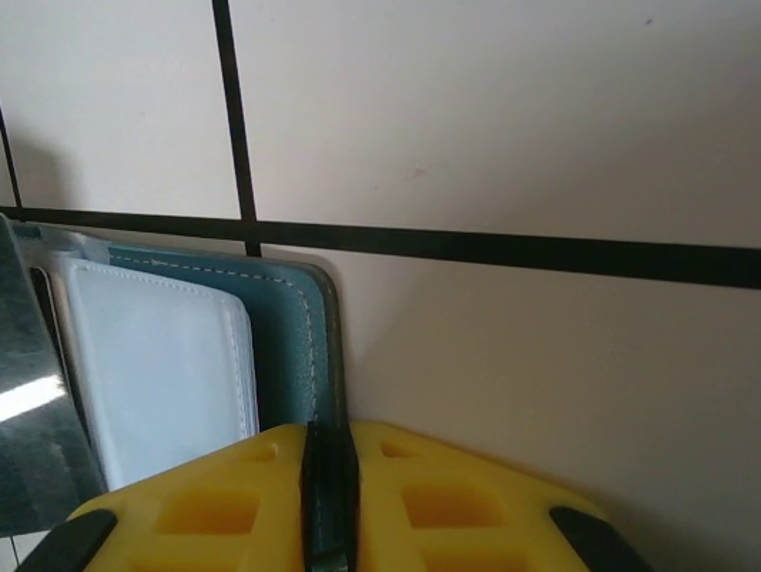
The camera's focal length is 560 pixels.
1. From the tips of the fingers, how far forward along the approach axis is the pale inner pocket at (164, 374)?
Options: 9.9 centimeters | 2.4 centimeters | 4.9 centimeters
2.4 centimeters
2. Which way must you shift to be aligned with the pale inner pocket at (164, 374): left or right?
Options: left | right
left
